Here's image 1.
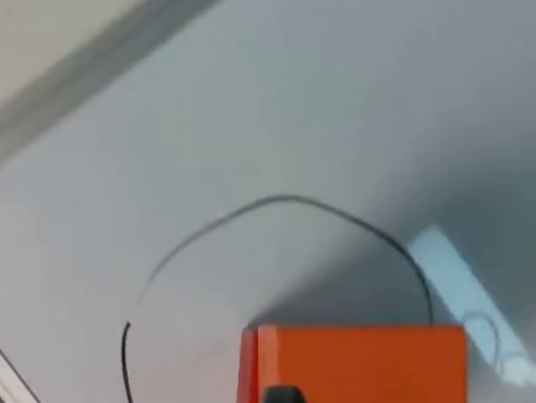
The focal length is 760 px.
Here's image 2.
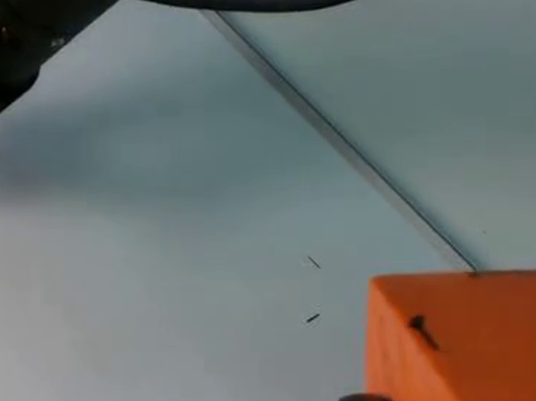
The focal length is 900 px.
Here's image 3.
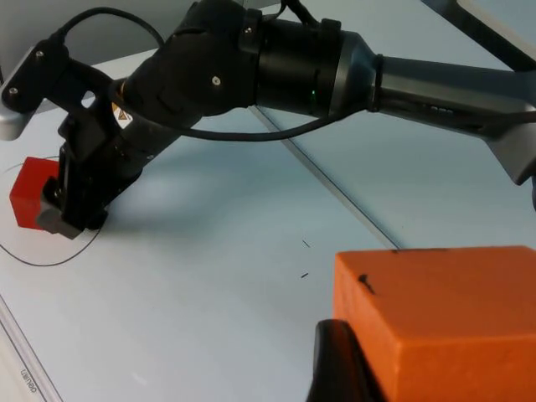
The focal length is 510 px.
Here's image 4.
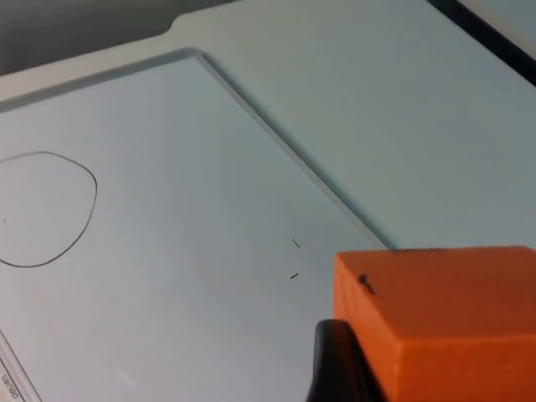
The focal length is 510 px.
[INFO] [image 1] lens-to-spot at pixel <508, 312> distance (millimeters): 313
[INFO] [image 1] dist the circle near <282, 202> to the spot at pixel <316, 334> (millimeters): 112
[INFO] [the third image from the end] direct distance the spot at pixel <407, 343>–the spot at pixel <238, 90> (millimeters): 563
